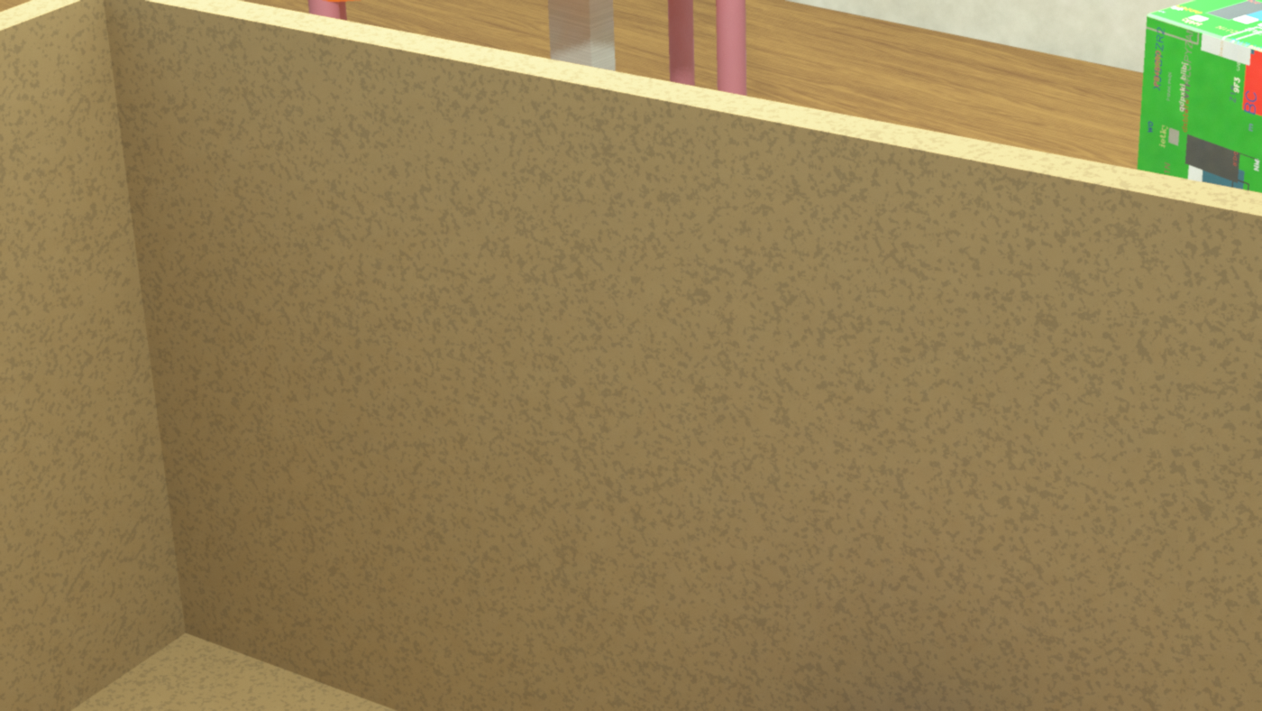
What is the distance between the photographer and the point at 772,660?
658 millimetres

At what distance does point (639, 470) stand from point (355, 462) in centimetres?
10.4

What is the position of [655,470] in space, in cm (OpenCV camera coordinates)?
(0.7, 3.1, 65.5)

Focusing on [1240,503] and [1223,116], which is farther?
[1223,116]

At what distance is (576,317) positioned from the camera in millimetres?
650

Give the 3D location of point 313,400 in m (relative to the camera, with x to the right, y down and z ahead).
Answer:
(-0.094, 0.013, 0.720)

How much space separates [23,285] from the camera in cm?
70.2

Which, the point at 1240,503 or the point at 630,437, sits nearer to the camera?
the point at 1240,503

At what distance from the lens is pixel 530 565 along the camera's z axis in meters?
0.696

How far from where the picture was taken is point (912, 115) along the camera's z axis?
3.156 meters

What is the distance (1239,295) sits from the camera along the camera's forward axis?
0.539m

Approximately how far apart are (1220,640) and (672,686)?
0.168 meters

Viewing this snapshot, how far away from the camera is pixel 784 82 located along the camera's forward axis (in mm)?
3284

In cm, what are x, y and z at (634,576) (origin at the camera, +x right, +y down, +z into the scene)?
(0.1, 6.1, 67.4)

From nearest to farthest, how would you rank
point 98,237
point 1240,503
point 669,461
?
point 1240,503 < point 669,461 < point 98,237

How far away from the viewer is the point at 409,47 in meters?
0.649

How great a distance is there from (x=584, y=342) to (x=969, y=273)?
0.121 meters

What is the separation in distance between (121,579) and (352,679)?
0.261 feet

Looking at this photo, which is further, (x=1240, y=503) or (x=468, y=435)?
(x=468, y=435)

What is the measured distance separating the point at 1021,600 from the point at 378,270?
204 millimetres

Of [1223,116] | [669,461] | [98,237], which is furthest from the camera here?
[1223,116]

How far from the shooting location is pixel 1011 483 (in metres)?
0.592

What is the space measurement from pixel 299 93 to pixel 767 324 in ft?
0.505
